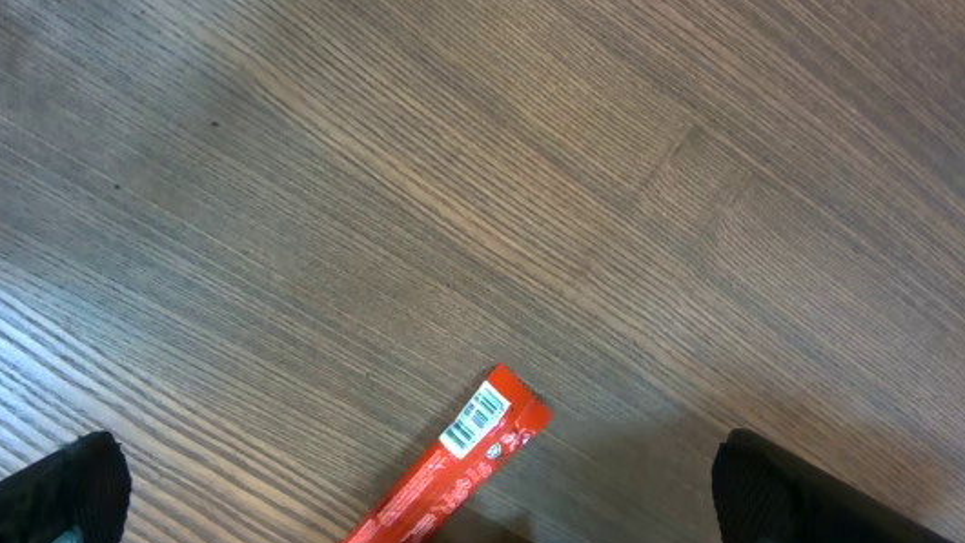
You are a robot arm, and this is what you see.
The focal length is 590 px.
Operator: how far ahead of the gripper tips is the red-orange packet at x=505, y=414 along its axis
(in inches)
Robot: 5.1 in.
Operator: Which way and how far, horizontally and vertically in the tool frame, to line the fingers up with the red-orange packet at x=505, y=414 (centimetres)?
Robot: Right 3.5 cm, down 10.4 cm.
